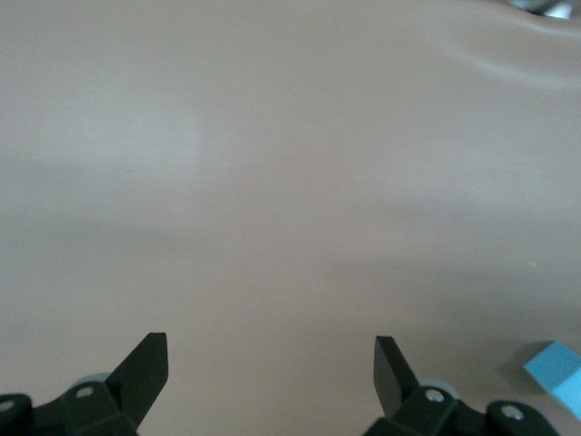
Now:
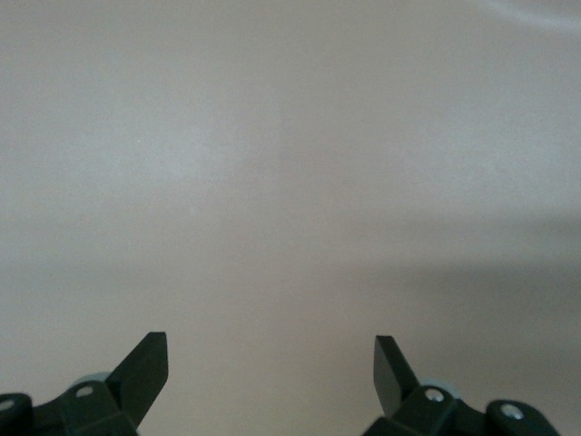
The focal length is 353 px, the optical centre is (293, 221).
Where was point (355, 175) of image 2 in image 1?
[279, 220]
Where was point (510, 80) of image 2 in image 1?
[464, 132]
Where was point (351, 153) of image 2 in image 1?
[277, 194]
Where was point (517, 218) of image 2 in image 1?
[457, 286]
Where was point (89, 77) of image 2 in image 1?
out of view
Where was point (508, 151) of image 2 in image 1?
[454, 211]
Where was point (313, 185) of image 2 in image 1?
[231, 226]
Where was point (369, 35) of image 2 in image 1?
[308, 64]
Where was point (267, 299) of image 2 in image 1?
[172, 344]
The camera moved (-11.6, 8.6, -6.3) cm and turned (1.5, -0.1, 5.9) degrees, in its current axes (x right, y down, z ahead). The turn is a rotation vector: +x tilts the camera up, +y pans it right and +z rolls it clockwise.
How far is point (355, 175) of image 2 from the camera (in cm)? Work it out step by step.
Match in image 1: (279, 220)
Lens distortion: small
With the camera's turn undone = (279, 220) rotated by (-1.5, 0.1, -5.9) degrees = (280, 231)
Disparity in x = 280 - 355 = -75 px
Pixels from centre = 280 - 293 = -13 px
Depth = (focal length * move right - pixels from centre * move ahead) / disparity = (353 * (-11.6) - (-13) * (-6.3)) / (-75) = (-4094.8 - 81.9) / (-75) = -4176.7 / (-75) = 55.7 cm
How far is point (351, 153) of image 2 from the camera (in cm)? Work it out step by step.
Match in image 1: (277, 194)
Lens distortion: small
With the camera's turn undone = (277, 194) rotated by (-1.5, 0.1, -5.9) degrees = (275, 205)
Disparity in x = 275 - 351 = -76 px
Pixels from centre = 275 - 293 = -18 px
Depth = (focal length * move right - pixels from centre * move ahead) / disparity = (353 * (-11.6) - (-18) * (-6.3)) / (-76) = (-4094.8 - 113.4) / (-76) = -4208.2 / (-76) = 55.4 cm
